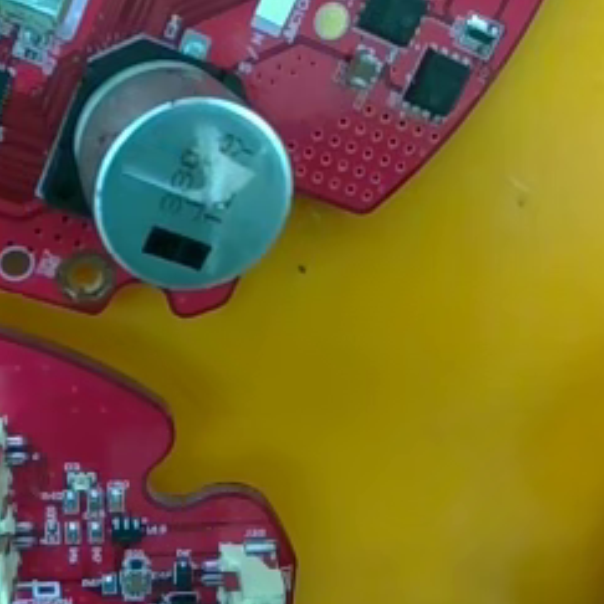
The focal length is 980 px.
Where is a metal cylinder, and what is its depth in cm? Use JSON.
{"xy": [170, 172], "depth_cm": 7.5}
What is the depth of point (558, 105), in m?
0.10
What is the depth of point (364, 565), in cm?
11.7
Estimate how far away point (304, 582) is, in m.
0.12
